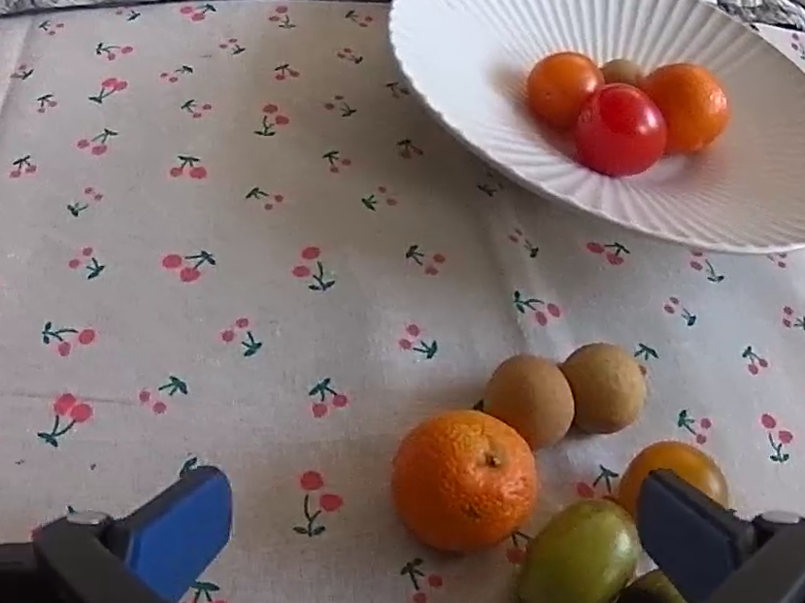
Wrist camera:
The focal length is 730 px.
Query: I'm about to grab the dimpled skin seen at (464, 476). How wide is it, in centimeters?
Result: Looks like 3.7 cm.
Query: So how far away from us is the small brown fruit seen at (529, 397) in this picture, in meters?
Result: Maybe 0.200 m.
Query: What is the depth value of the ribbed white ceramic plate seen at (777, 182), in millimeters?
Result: It's about 287 mm away.
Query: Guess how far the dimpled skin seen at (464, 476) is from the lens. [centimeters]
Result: It's 17.2 cm away.
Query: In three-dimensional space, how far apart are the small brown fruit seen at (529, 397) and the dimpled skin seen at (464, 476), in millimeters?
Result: Best guess: 37 mm.
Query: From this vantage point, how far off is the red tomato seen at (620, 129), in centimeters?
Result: The camera is 27.5 cm from the red tomato seen at (620, 129).
